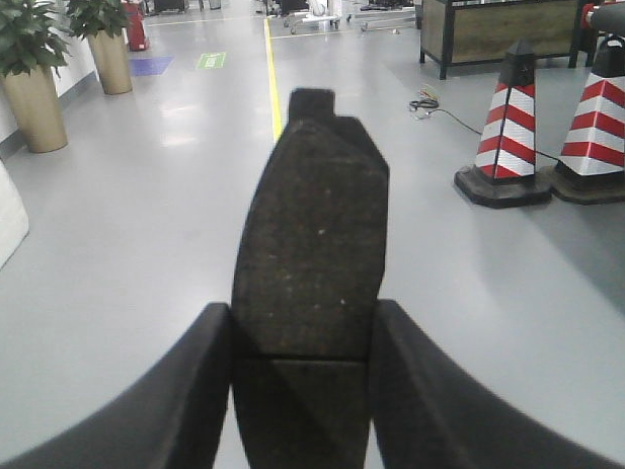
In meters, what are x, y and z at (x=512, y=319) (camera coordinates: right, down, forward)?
(0.615, 0.261, 1.579)

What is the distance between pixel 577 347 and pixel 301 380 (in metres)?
1.56

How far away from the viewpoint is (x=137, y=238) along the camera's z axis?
6.947ft

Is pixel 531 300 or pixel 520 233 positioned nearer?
pixel 531 300

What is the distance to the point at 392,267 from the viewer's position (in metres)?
1.83

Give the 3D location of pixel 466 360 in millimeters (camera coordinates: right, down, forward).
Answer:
(433, 353, 1444)

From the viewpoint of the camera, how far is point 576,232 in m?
1.98

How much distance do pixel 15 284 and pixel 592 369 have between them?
195.0cm

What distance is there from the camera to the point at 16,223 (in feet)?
7.03

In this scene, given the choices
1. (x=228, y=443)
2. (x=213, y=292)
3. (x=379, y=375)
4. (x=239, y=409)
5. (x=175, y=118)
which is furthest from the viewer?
(x=175, y=118)

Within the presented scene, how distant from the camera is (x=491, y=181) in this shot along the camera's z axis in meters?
2.20

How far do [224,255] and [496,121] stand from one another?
1.27 meters

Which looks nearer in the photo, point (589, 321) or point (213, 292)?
point (589, 321)

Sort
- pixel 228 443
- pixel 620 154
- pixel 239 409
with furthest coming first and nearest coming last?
1. pixel 620 154
2. pixel 228 443
3. pixel 239 409

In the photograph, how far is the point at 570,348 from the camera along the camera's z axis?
1468 millimetres

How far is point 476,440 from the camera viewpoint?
72 millimetres

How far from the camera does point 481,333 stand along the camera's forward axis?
5.030 ft

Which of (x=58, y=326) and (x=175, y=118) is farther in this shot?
(x=175, y=118)

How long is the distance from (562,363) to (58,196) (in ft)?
7.71

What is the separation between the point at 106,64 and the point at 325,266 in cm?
453.5

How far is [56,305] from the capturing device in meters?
1.76

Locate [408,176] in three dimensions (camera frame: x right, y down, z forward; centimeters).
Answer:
(47.9, -28.7, 248.4)
